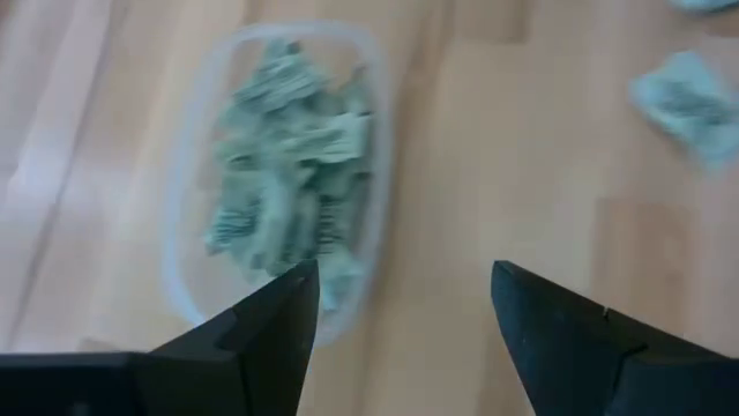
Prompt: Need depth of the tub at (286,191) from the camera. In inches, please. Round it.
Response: The camera is 6 in from the tub at (286,191).

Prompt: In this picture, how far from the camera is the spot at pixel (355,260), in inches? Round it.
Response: The camera is 6 in from the spot at pixel (355,260).

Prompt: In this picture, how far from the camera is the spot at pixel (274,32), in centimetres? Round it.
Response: Around 23 cm.

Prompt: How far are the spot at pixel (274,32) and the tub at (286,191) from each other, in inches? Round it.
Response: About 5 in, straight-line.

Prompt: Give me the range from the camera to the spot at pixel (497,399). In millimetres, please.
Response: Maybe 174 mm.

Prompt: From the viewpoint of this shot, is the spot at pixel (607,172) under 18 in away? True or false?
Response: True.

